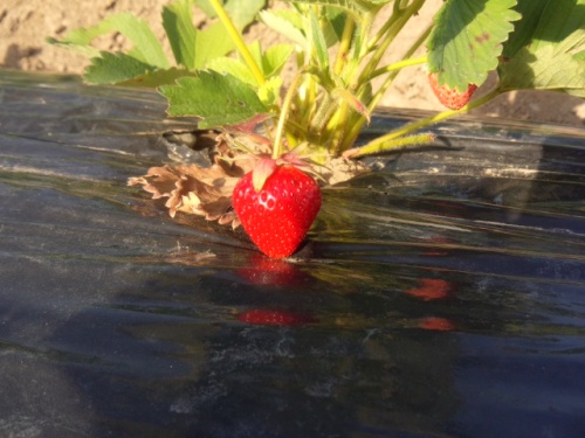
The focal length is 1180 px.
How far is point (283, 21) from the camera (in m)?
0.553
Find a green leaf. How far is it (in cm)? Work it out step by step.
Location: (126, 29)
Endpoints: (50, 40), (162, 46)
Size in the image = sqrt((162 - 50)^2 + (46 - 40)^2) = 112 px
Physical size: about 5.7 cm
Distance from the camera = focal length * physical size / size in the image = 1180 * 5.7 / 112 = 60.1 cm
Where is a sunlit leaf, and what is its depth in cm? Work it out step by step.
Location: (213, 99)
Endpoints: (160, 92), (265, 105)
Size in the image = sqrt((265 - 160)^2 + (105 - 92)^2) = 106 px
Physical size: about 4.0 cm
Distance from the camera = focal length * physical size / size in the image = 1180 * 4.0 / 106 = 44.5 cm
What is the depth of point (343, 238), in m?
0.464
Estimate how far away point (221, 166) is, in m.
0.523
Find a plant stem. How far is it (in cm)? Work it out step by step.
Location: (429, 122)
Endpoints: (365, 147), (501, 91)
Size in the image = sqrt((501 - 365)^2 + (147 - 91)^2) = 147 px
Physical size: about 7.0 cm
Distance from the camera = focal length * physical size / size in the image = 1180 * 7.0 / 147 = 56.2 cm
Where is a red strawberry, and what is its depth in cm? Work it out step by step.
Location: (276, 207)
Endpoints: (273, 160), (280, 257)
Size in the image = sqrt((280 - 273)^2 + (257 - 160)^2) = 97 px
Physical size: about 3.6 cm
Distance from the camera = focal length * physical size / size in the image = 1180 * 3.6 / 97 = 43.8 cm
